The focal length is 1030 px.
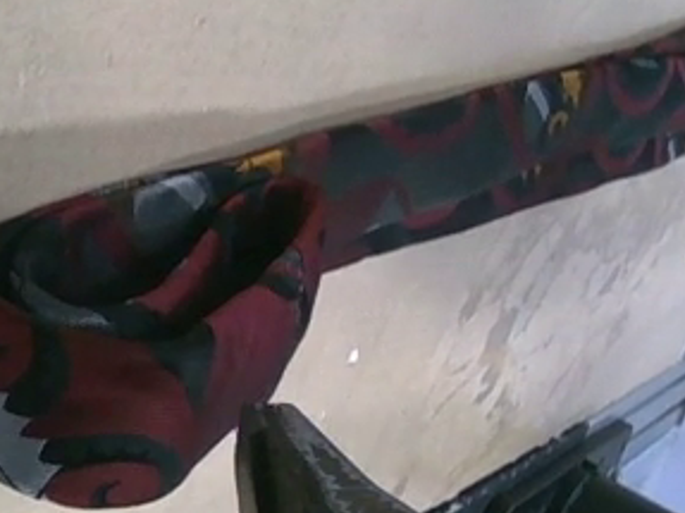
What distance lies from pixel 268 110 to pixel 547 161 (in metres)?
0.149

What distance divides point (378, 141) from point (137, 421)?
0.383ft

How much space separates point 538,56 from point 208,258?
178 millimetres

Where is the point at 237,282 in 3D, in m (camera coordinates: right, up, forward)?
(-0.022, -0.005, 0.208)

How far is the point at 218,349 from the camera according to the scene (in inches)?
7.15

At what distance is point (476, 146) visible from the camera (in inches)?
11.85

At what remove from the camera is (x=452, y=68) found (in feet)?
0.972

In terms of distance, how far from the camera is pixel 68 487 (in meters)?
0.164

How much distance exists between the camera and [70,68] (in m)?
0.175

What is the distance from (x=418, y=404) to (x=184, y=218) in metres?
0.205

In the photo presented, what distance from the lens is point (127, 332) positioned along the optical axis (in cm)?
17.2

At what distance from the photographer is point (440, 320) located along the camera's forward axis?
0.374m

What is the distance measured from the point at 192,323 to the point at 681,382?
687mm

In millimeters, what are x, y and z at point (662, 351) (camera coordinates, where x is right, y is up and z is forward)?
(206, -63, 723)

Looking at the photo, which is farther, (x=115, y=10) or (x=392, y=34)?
(x=392, y=34)

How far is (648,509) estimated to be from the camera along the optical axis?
0.583 meters

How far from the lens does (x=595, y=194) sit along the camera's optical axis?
46.0cm

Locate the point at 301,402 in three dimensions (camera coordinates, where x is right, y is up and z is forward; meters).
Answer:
(-0.013, -0.043, 0.309)
